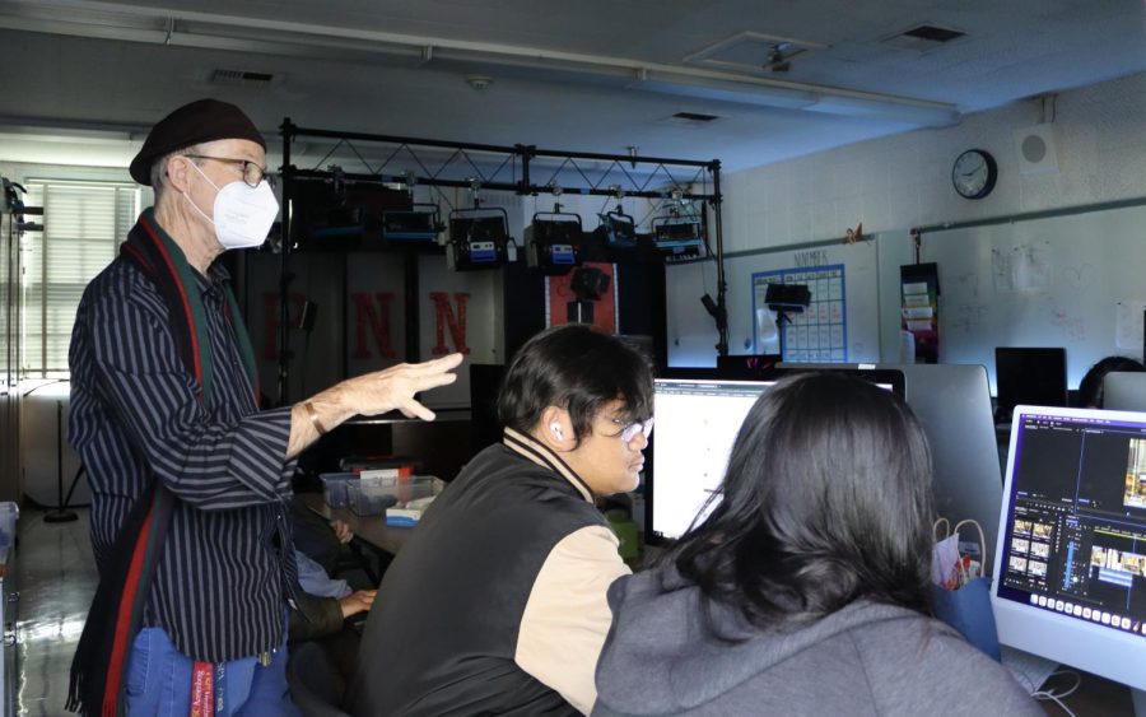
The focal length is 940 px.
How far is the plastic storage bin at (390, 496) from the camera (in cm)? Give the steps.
Endpoints: (346, 491), (444, 486)
Physical size ~ 33.8 cm
Apparent size = sqrt((444 - 346)**2 + (491 - 486)**2) = 98 px
Depth = focal length * physical size / apparent size = 940 * 33.8 / 98 = 324.2 cm
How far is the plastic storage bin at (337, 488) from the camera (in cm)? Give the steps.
Endpoints: (320, 477), (358, 477)
Physical size ~ 14.0 cm
Apparent size = 358 - 320 = 38 px
Depth = focal length * physical size / apparent size = 940 * 14.0 / 38 = 346.3 cm
